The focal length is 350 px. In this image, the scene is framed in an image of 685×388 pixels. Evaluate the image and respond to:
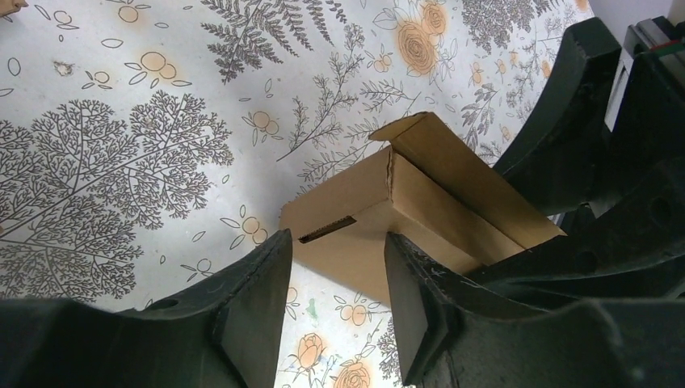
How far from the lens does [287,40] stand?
215 millimetres

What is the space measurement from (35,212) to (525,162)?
0.207 m

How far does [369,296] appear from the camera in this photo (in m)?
0.230

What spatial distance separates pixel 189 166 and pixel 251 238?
49mm

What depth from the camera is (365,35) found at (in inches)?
9.91

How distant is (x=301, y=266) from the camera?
0.672ft

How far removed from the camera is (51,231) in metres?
0.144

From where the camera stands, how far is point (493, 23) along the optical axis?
0.349 m

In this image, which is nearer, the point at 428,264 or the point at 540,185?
the point at 428,264

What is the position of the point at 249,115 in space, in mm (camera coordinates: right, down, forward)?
(-54, -47, 197)

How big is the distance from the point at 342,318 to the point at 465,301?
0.496ft

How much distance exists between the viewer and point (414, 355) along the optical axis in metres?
0.092

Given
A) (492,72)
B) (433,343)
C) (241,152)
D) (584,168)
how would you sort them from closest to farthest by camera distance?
(433,343)
(584,168)
(241,152)
(492,72)

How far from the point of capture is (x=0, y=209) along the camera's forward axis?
0.447ft

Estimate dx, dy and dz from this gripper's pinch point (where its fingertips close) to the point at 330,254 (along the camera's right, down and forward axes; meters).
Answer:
(-0.005, 0.010, 0.026)

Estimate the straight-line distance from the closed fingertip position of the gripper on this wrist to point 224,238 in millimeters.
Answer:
69

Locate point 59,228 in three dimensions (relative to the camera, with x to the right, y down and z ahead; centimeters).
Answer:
(-12.1, 1.3, 14.5)

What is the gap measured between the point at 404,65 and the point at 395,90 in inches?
0.98

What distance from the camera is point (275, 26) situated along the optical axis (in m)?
0.211

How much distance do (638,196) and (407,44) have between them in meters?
0.218

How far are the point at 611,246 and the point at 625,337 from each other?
9.5cm

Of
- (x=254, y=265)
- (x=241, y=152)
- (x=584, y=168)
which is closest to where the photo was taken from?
(x=254, y=265)

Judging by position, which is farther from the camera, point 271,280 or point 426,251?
point 426,251

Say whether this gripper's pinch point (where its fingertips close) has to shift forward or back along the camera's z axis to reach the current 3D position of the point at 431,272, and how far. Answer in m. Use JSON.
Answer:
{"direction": "back", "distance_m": 0.050}

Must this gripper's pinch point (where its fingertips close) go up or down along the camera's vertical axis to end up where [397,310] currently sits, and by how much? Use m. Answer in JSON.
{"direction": "down", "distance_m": 0.021}

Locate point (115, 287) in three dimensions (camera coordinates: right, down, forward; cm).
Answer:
(-10.3, 4.0, 15.4)

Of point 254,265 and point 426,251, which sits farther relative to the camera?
point 426,251
